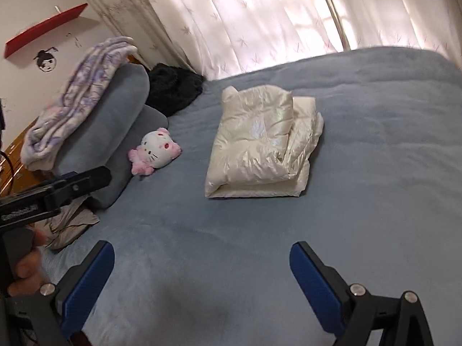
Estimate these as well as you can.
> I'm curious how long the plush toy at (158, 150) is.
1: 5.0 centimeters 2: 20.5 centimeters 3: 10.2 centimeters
2
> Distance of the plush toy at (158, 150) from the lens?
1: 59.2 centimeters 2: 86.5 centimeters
2
